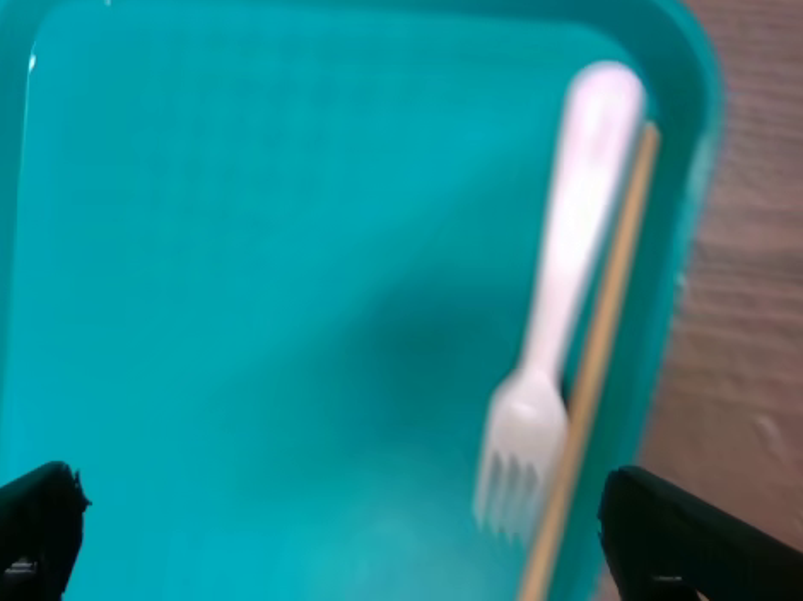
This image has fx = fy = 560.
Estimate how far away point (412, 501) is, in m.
0.223
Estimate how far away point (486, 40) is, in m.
0.195
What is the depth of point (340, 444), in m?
0.232
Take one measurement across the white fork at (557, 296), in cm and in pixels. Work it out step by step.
Actual size: about 17.0 cm
Edges: (501, 531), (613, 64)
Size in pixels = sqrt((613 - 501)^2 + (531 - 64)^2) = 480 px
